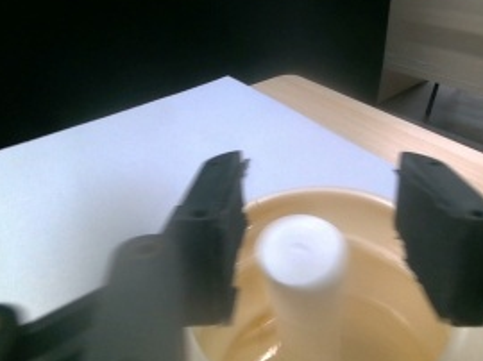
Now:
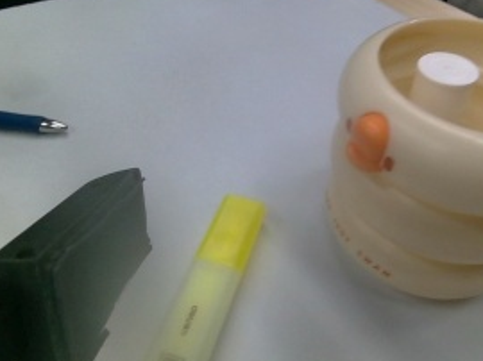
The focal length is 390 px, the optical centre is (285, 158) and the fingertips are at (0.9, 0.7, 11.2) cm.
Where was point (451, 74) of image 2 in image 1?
[299, 260]
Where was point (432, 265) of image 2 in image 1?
out of view
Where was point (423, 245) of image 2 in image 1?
out of view
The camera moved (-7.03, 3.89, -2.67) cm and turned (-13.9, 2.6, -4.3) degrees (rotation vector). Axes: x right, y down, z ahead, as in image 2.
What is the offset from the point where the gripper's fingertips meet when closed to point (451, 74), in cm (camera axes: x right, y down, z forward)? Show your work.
In image 1: (299, 260)
Lens distortion: small
Corrected for the turn = (299, 260) rotated by (13.9, -2.6, 4.3) degrees = (277, 163)
Parallax in x = 277 − 451 = -174 px
Pixels from centre = 277 − 285 = -8 px
Depth = (focal length × move right − pixels from centre × move ahead) ÷ parallax = (390 × (-7.03) − (-8) × (-2.67)) ÷ (-174) = (-2741.7 − 21.36) ÷ (-174) = -2763.06 ÷ (-174) = 15.9 cm
Right of the camera = (x − centre x) × depth ÷ focal length = (451 − 285) × 15.9 ÷ 390 = 6.8 cm
Down from the camera = (y − centre y) × depth ÷ focal length = (74 − 158) × 15.9 ÷ 390 = -3.4 cm
From the fingertips = (right, down, depth) − fingertips = (6.8, -3.4, 15.9) − (0.9, 0.7, 11.2) = (5.9, -4.1, 4.7) cm
Is that point where the fingertips would close? no
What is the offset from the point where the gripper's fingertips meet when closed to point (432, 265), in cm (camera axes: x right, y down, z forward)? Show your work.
In image 1: out of view, so can't triangulate
Estimated depth ≈ 16.3 cm
Right of the camera = (x − centre x) × depth ÷ focal length = (432 − 285) × 16.3 ÷ 390 = 6.1 cm
Down from the camera = (y − centre y) × depth ÷ focal length = (265 − 158) × 16.3 ÷ 390 = 4.5 cm
From the fingertips = (right, down, depth) − fingertips = (6.1, 4.5, 16.3) − (0.9, 0.7, 11.2) = (5.2, 3.8, 5.1) cm
Is that point where the fingertips would close? no
